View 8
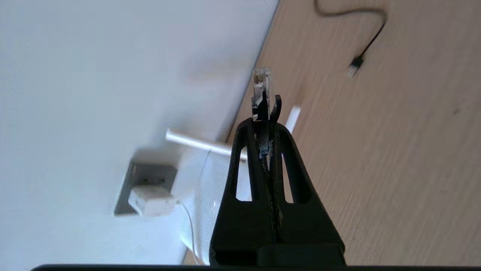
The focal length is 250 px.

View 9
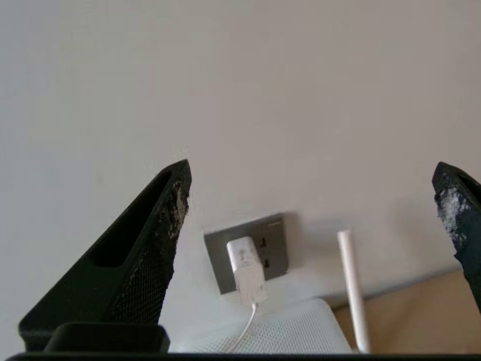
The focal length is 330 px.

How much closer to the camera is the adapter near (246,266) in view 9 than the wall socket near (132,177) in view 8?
54 mm
